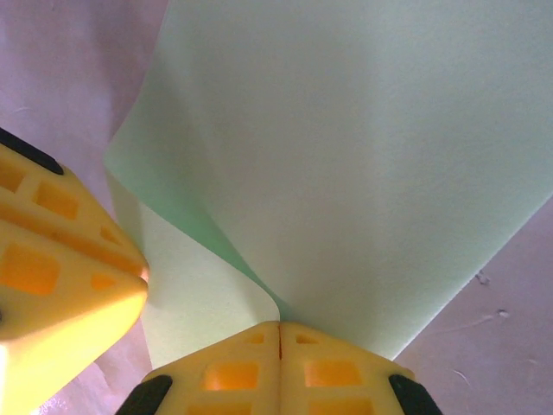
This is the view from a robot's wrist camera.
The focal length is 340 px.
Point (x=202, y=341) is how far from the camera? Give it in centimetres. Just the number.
10.8
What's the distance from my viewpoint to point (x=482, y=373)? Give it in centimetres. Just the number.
7.3
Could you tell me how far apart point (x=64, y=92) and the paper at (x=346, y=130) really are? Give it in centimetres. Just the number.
9.8
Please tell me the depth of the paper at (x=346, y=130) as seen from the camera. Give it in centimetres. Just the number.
7.6
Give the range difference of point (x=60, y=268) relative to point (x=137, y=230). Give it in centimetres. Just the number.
-4.4
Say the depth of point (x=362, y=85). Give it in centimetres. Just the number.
7.2
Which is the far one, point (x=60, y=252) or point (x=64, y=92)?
point (x=64, y=92)
